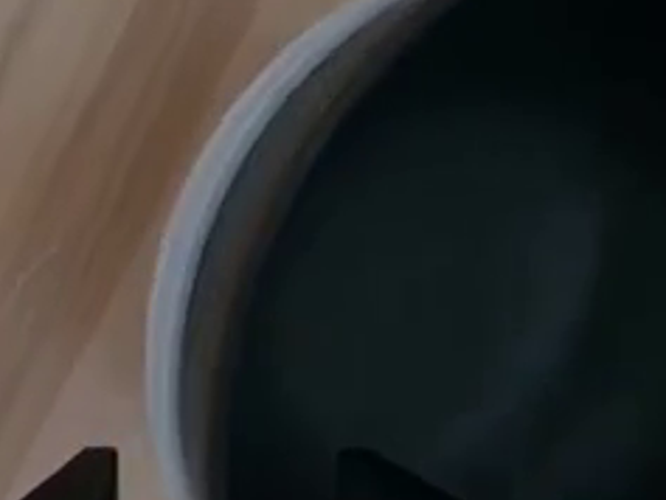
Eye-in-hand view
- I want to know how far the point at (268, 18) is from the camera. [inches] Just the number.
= 9.2
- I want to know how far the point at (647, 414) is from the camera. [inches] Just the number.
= 8.8
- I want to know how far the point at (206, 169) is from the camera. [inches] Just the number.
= 9.0
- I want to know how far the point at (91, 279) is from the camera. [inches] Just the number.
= 8.8
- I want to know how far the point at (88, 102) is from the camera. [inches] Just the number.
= 8.6
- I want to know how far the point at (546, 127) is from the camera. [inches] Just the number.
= 8.5
